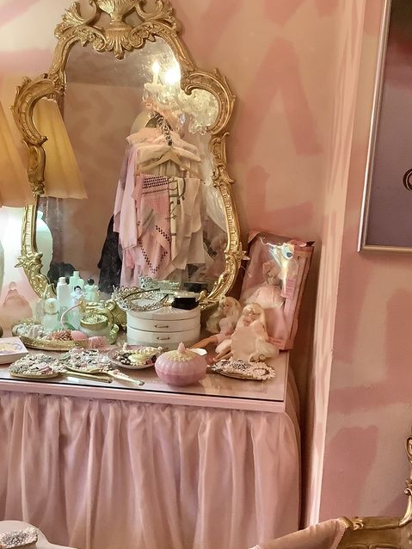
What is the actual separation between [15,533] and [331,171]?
4.00 ft

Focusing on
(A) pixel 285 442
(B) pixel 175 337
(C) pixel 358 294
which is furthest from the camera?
(B) pixel 175 337

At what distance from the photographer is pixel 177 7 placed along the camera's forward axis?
1.92 m

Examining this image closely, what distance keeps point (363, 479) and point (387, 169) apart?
2.12 feet

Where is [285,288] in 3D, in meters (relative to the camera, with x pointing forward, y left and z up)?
(1.88, -0.23, -0.04)

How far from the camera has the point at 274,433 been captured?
1587mm

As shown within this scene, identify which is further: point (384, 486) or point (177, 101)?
point (177, 101)

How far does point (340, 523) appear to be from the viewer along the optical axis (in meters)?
1.20

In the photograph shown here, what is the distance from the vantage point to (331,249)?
5.06 ft

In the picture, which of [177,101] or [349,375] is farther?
[177,101]

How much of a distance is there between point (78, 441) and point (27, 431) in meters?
0.14

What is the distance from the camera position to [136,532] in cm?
169

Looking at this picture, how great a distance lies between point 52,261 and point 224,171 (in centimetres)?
61

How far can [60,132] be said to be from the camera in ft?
6.57

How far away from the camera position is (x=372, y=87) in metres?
1.20

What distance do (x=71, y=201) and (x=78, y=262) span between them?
0.19 m

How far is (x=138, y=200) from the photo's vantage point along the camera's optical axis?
196 cm

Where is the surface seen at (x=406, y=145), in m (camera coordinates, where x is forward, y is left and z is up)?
(1.19, -0.36, 0.23)

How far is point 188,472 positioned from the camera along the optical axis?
1665 mm

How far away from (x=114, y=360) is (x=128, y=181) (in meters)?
0.56

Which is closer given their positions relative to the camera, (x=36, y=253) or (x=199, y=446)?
(x=199, y=446)

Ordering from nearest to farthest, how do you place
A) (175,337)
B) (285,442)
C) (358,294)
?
(358,294)
(285,442)
(175,337)

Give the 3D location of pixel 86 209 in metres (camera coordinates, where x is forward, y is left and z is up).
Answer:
(2.02, 0.37, 0.20)
